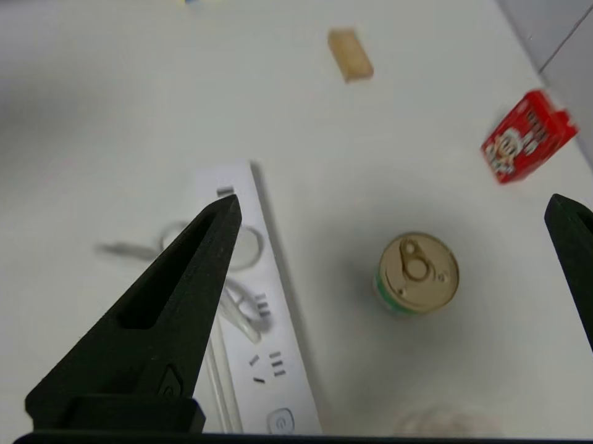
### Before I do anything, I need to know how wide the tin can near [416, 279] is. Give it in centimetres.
6.8 cm

